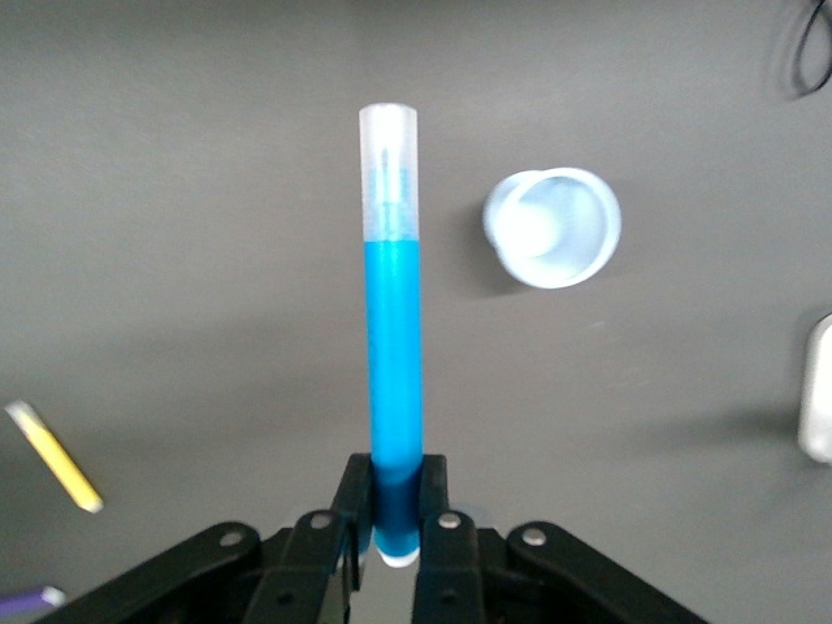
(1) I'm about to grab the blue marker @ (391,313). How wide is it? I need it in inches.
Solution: 0.6 in.
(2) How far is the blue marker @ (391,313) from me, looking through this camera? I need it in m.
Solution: 0.136 m.
